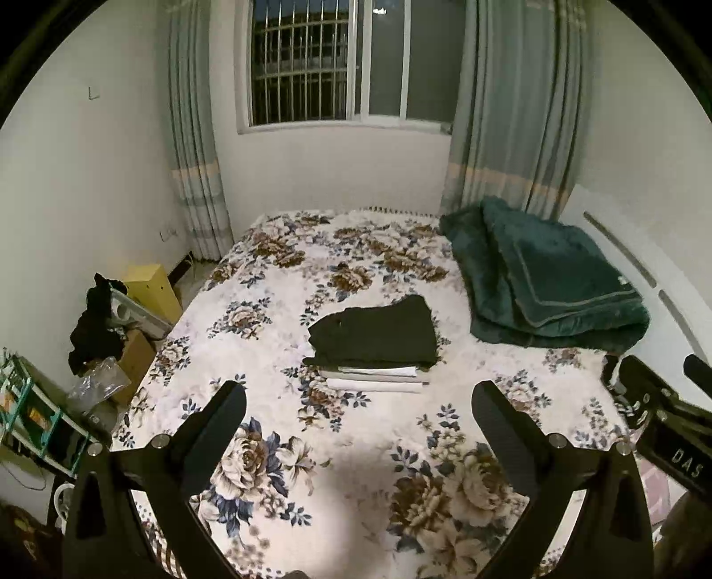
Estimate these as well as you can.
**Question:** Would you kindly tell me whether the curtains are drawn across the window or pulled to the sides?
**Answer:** The curtains are pulled to the sides.

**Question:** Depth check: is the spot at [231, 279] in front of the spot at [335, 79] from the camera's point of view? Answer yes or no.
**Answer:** yes

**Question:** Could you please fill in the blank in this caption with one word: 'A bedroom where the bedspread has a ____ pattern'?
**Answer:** Floral

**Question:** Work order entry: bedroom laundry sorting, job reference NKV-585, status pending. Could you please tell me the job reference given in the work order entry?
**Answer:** The job reference is NKV-585.

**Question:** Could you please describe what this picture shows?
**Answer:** Two dark grippers reach toward a bed with a flowered cover, on which a small stack of folded clothes and a folded teal blanket lie, with a curtained window behind and clutter on the floor to the left.

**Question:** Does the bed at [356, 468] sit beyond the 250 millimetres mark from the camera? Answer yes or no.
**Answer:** yes

